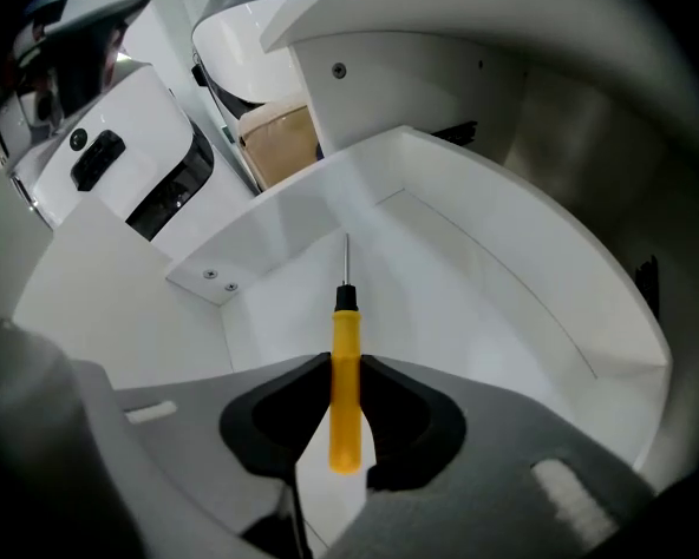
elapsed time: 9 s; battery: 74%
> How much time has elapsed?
9 s
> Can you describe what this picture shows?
A gripper with black fingertips holds a yellow-handled screwdriver over an empty white tray, with white machines in the background.
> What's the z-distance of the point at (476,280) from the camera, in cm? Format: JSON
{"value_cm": 13.7}
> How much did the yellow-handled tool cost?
Can't tell from the photo.
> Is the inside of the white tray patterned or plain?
Plain, with thin seam lines.
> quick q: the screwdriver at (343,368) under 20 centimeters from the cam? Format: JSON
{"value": true}
